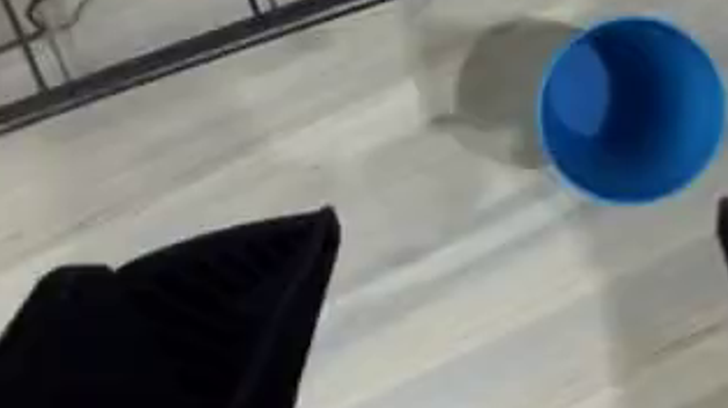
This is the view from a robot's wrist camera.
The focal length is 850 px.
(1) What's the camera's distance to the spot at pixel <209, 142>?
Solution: 44.9 cm
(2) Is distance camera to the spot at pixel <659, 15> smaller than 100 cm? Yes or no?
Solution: Yes
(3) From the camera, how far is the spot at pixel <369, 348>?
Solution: 46.4 cm
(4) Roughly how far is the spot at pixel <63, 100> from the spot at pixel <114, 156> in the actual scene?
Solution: 3.6 cm
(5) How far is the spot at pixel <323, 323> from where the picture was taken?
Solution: 46.4 cm
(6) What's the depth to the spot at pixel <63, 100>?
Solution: 44.4 cm
